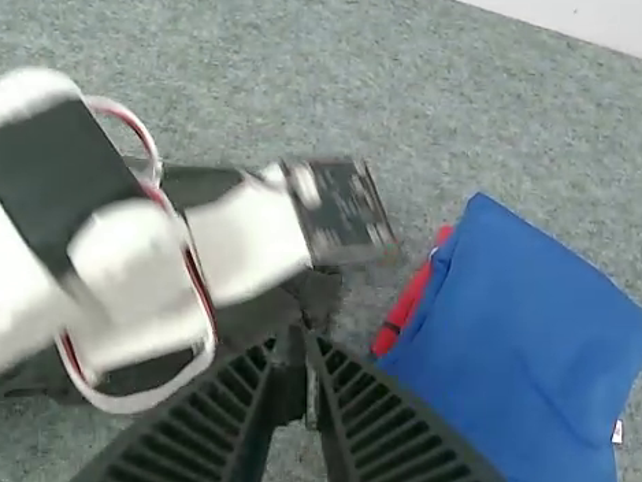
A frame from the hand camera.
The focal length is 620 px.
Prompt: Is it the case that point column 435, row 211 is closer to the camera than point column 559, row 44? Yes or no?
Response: Yes.

